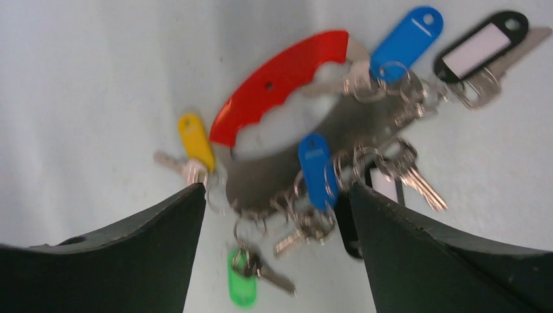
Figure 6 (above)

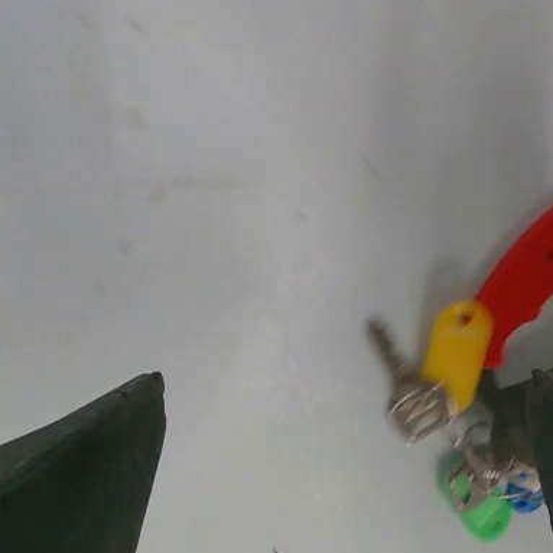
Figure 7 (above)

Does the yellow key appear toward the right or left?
right
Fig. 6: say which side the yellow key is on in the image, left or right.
left
